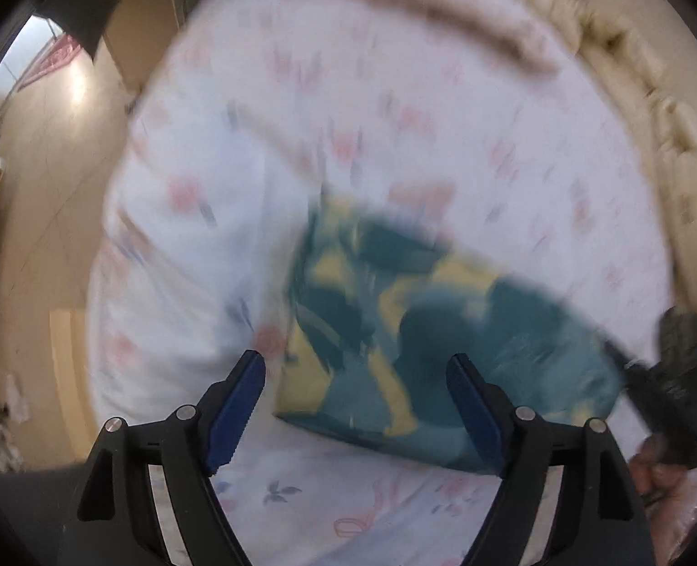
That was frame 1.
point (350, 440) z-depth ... 14 centimetres.
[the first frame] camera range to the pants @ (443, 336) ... 15 centimetres.
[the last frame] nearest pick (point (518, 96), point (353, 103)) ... Point (353, 103).
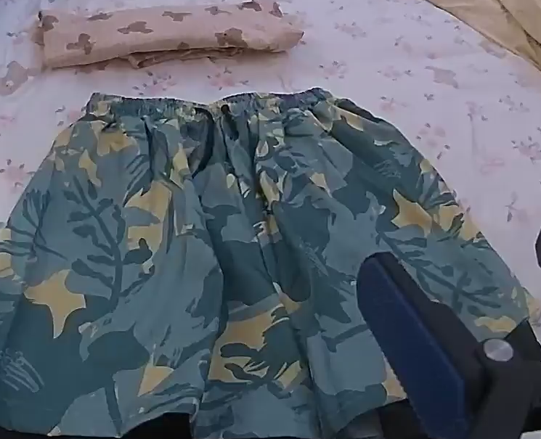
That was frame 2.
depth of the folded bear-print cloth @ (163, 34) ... 52 centimetres.
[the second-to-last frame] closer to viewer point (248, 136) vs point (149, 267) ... Point (149, 267).
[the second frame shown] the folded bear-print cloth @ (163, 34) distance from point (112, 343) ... 40 centimetres.
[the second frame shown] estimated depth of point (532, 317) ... 35 centimetres.
